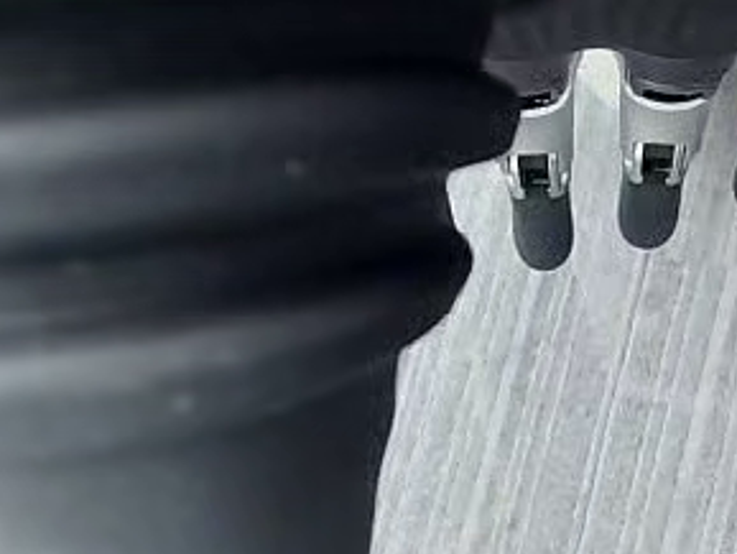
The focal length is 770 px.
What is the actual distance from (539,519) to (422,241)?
0.673m

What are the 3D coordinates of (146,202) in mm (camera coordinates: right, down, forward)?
(-14, -5, 55)

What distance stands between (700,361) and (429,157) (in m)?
0.602

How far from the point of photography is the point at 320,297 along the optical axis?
62 mm

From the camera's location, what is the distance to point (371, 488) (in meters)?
0.070

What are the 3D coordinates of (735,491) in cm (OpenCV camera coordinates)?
(29.0, 17.1, 56.7)

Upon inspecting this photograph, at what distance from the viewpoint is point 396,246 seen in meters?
0.066

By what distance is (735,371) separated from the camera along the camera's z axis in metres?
0.578

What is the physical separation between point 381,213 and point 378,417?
0.78 inches

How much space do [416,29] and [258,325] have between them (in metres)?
0.026

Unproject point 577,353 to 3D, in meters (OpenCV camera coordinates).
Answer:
(0.190, 0.070, 0.679)

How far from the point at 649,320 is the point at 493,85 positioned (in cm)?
61.0

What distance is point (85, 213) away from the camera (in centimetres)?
5.5

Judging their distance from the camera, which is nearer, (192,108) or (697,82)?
(192,108)

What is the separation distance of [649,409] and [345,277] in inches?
24.44

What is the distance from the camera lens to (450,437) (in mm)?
766

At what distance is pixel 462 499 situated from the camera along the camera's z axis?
0.745m

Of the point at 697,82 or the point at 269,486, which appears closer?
the point at 269,486

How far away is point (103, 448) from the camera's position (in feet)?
0.194

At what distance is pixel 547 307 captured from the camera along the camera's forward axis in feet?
2.319
